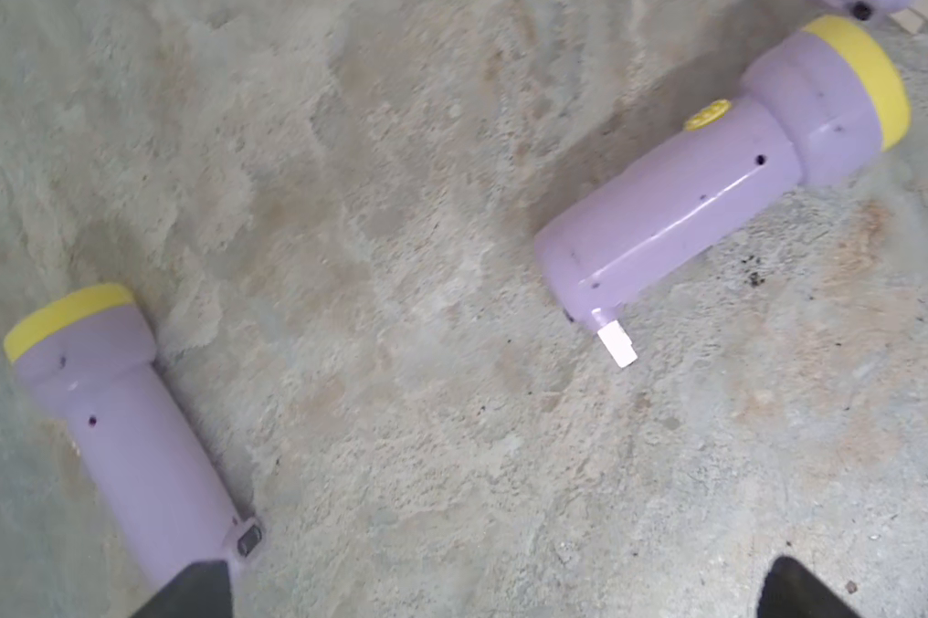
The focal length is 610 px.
end effector tip to the lilac plastic flashlight located at (78, 348) distance - 20.1 cm.
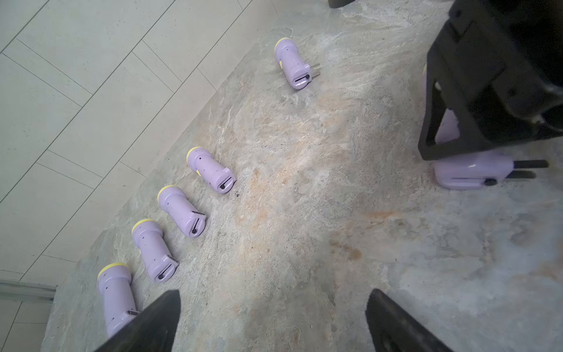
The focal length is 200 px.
end effector tip to the smooth lilac plastic flashlight located at (161, 264) distance - 25.0 cm.
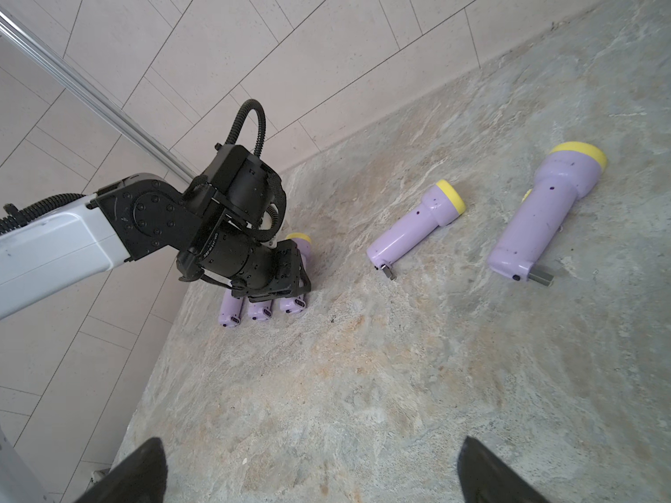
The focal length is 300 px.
end effector tip to the smooth lilac plastic flashlight located at (569, 172) distance - 31.8 cm.
